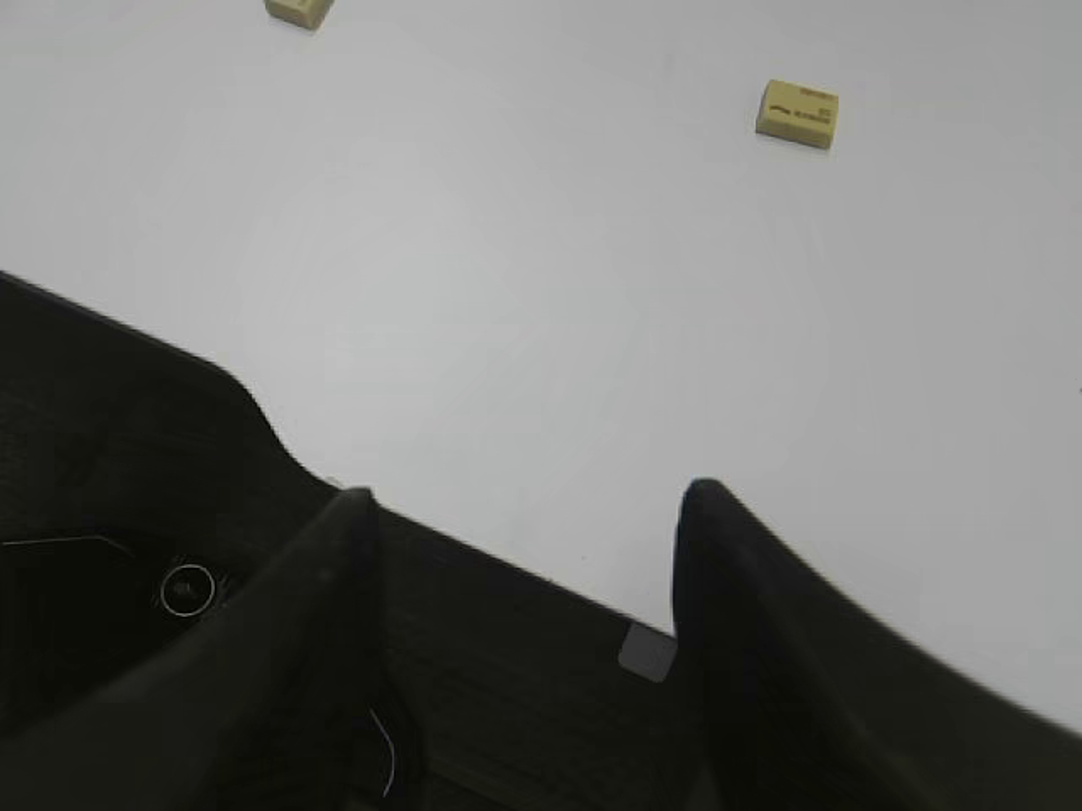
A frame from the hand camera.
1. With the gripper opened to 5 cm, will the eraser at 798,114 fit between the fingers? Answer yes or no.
yes
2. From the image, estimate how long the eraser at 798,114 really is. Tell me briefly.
I make the eraser at 798,114 about 3.3 cm.
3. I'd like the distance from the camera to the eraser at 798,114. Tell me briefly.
36.1 cm or so.
